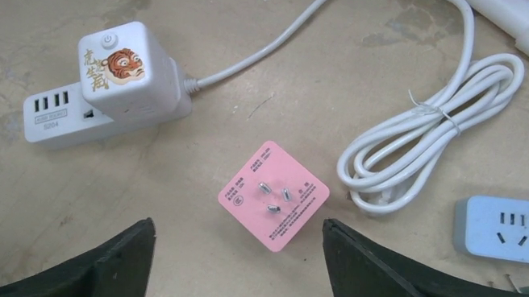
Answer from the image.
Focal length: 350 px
If the hand sits mid-frame, which side of it, left or right, has more room to spare because of the plug seen at (129,96)?
right
If the right half of the photo were blacked out, could you still see the plug seen at (129,96)?
yes
If the gripper moved sideways into the white power strip seen at (511,229), which side of the gripper, left or right, would lead into the contact, as the camera sees it?
right
